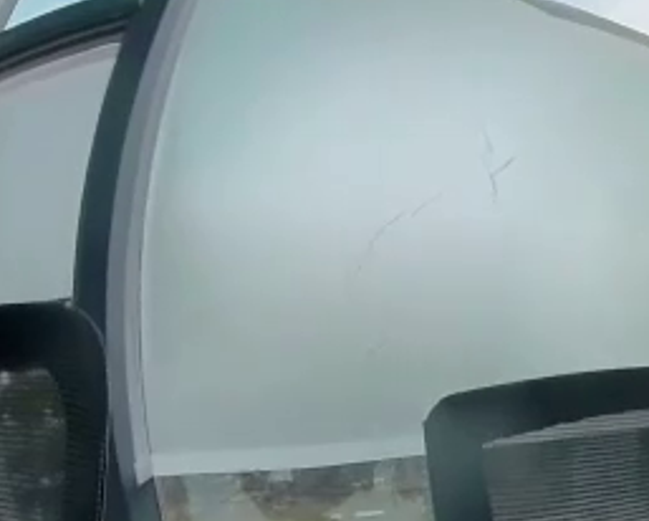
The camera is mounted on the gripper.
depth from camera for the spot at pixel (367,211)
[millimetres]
~896 millimetres

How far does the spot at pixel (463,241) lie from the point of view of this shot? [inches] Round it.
~33 inches

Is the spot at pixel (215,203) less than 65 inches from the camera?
yes

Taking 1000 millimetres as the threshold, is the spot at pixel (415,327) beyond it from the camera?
no

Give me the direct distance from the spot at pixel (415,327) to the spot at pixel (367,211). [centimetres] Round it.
~28 centimetres

